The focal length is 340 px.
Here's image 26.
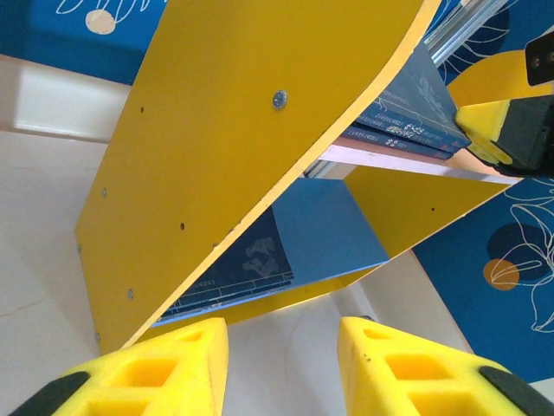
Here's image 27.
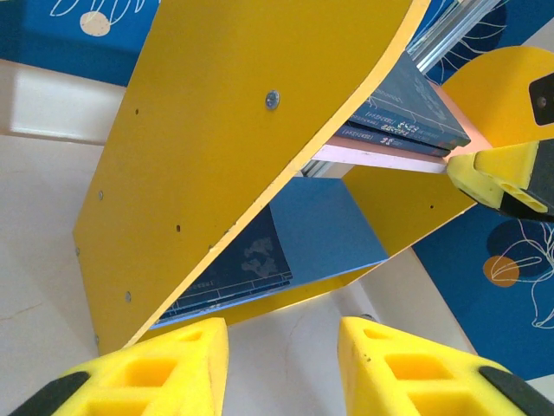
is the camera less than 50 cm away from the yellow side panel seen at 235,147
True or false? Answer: true
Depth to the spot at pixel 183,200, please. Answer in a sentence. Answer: It's 25.9 cm away.
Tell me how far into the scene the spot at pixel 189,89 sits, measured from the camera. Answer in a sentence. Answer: I'd say 24.7 cm.
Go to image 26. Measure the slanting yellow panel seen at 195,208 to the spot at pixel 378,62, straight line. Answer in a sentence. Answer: My estimate is 16.4 cm.
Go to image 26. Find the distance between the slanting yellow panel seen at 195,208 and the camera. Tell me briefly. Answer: Roughly 25.4 cm.
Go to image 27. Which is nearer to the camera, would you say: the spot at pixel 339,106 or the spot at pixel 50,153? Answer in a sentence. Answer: I'd say the spot at pixel 339,106.
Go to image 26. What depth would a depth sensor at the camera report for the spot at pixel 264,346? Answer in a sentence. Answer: The spot at pixel 264,346 sits about 56.3 cm away.
